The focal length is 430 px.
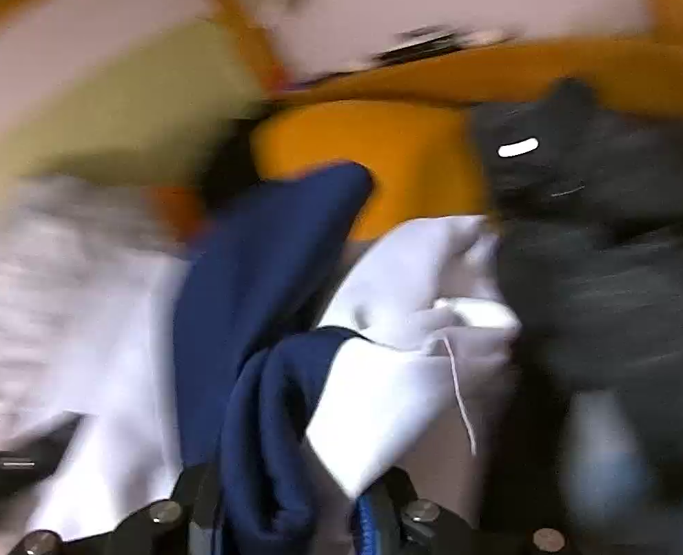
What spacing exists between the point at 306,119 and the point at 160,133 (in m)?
0.553

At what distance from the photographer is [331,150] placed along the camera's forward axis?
0.564 meters

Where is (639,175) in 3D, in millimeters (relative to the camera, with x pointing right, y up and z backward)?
(239, 86, -269)

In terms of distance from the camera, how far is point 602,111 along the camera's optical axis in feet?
0.977

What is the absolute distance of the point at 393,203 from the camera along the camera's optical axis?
0.477 meters

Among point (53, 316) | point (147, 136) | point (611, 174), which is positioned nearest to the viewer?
point (611, 174)

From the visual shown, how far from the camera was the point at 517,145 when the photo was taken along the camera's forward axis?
0.314 meters

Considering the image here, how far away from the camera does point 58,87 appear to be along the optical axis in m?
0.815

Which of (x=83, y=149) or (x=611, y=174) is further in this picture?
(x=83, y=149)

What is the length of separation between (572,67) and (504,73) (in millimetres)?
94

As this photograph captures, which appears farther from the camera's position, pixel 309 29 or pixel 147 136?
pixel 147 136

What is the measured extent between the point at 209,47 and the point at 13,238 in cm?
71.8

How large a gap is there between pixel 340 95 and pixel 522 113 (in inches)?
18.73

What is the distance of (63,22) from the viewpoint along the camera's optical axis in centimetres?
76.6

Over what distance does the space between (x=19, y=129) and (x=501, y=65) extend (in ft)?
3.461

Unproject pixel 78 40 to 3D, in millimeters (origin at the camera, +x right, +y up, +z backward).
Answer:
(-638, 636, -804)

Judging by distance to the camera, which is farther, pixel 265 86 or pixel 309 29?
pixel 265 86

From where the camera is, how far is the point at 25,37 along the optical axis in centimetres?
72.3

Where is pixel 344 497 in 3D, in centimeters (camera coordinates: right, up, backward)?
(0.2, -5.3, -9.2)

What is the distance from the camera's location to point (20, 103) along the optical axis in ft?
2.535

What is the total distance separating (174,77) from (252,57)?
0.212 meters

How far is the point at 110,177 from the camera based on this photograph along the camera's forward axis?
3.101ft

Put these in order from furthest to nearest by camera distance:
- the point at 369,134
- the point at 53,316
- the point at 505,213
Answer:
the point at 53,316 > the point at 369,134 > the point at 505,213
